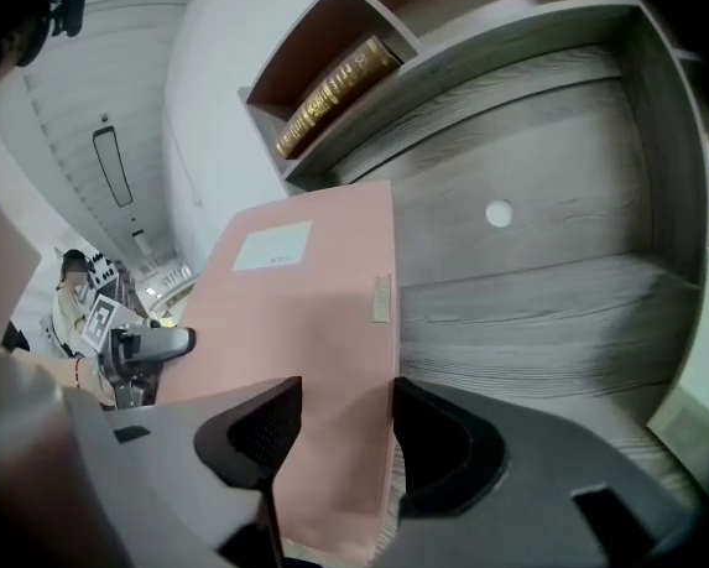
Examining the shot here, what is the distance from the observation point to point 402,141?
0.940 feet

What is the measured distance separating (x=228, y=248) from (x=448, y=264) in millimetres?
382

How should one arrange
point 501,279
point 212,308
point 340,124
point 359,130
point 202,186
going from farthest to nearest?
1. point 202,186
2. point 501,279
3. point 359,130
4. point 340,124
5. point 212,308

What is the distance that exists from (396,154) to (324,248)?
0.299 m

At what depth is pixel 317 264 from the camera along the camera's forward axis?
5.13 inches

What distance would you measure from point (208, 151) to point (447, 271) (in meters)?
1.169

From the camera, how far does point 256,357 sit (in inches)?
4.38

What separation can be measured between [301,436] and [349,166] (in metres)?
0.440

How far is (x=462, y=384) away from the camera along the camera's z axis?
0.169 meters

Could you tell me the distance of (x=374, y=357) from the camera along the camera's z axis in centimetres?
9.9

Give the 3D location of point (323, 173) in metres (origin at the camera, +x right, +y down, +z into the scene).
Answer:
(-0.069, -0.254, 0.393)

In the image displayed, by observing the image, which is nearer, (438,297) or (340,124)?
(340,124)

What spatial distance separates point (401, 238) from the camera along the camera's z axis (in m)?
0.400

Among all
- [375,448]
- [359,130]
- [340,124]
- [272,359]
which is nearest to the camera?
[375,448]

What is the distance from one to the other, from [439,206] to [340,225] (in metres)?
0.269

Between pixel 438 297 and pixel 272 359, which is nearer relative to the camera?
pixel 272 359

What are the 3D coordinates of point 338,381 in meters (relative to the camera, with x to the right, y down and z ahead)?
(-0.009, 0.054, 0.096)

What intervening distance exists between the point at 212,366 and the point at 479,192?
1.407ft

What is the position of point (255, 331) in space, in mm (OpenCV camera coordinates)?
(-72, 34, 124)

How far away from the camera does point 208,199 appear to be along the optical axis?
0.915 meters

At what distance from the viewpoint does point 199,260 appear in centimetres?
182.3

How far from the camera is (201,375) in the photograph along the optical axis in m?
0.122
